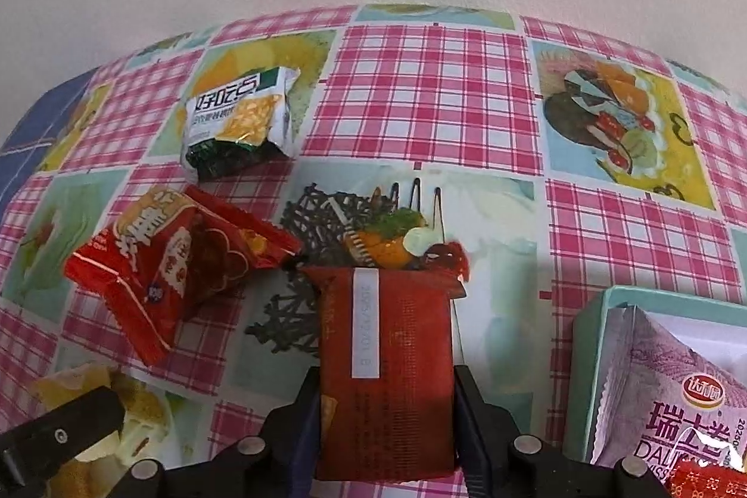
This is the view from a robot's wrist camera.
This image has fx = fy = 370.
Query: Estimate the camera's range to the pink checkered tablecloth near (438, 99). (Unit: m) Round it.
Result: 0.18
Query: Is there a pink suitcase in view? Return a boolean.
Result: False
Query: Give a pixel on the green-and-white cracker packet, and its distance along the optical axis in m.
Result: (241, 123), 0.16 metres
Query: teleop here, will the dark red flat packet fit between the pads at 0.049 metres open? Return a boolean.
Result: True
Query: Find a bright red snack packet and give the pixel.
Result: (170, 260)
